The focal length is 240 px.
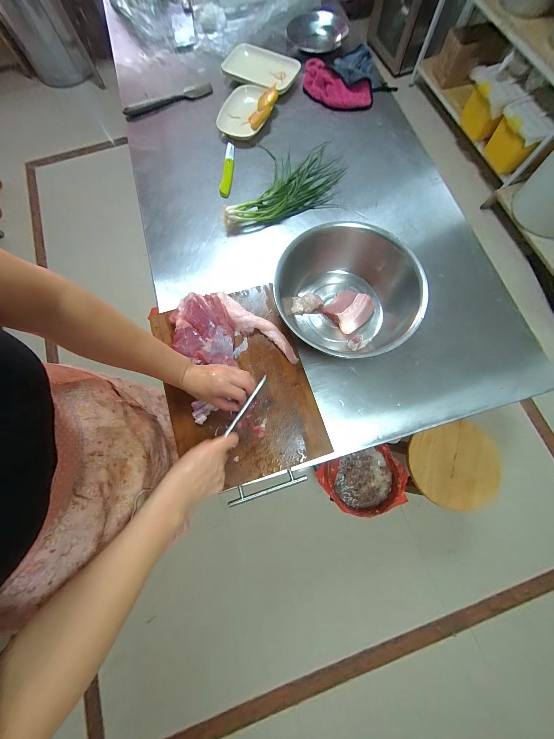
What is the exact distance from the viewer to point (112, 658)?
0.883 m

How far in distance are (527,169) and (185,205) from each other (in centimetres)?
173.0

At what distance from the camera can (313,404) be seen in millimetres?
453

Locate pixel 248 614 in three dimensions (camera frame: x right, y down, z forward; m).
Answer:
(-0.124, 1.065, 1.035)

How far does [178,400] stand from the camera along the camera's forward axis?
17.27 inches

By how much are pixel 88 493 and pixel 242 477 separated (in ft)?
0.716

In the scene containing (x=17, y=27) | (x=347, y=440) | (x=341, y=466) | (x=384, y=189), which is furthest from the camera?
(x=17, y=27)

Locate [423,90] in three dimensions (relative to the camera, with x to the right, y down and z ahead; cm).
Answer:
(92.8, -176.6, 150.9)

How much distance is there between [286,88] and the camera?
2.248ft

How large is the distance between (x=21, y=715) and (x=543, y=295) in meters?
2.064

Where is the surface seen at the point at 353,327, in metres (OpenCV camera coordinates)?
(0.158, -0.089, 0.497)

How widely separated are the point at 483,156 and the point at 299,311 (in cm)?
177.3

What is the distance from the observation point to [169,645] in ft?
3.081

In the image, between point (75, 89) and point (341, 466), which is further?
point (75, 89)

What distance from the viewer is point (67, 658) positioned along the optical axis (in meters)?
0.203

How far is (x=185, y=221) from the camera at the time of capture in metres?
0.584

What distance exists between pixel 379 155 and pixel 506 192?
127.9cm

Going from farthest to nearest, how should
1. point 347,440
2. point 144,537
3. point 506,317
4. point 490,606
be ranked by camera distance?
point 490,606 → point 506,317 → point 347,440 → point 144,537

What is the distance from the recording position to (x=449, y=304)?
52.9 centimetres

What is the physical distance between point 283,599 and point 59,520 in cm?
122.5

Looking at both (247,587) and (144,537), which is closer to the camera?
(144,537)

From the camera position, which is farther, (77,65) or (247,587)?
(77,65)

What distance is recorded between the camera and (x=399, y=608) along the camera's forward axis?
3.237 ft
